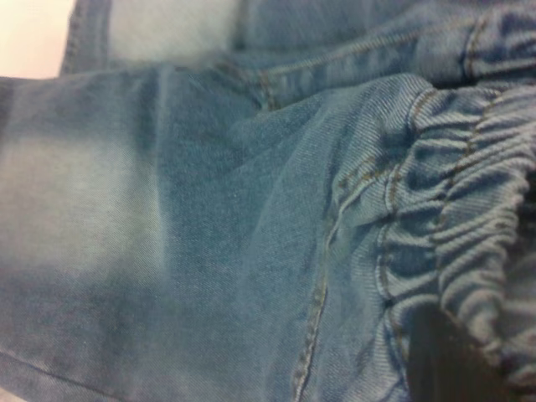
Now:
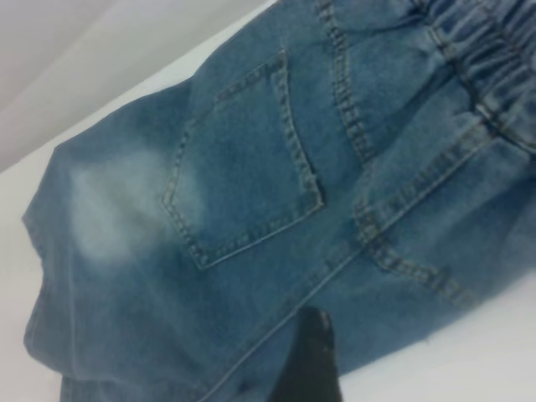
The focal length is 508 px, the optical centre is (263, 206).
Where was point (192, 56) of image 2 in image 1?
out of view
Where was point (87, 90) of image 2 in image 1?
out of view
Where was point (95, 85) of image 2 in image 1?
out of view
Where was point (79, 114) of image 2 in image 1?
out of view
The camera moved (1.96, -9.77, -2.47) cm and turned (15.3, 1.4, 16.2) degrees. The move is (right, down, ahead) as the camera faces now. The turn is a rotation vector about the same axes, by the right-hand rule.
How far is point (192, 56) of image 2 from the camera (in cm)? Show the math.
Match in image 1: out of view, so can't triangulate
Estimated depth ≈ 43.1 cm
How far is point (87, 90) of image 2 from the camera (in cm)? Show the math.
Match in image 1: out of view, so can't triangulate
Estimated depth ≈ 56.5 cm
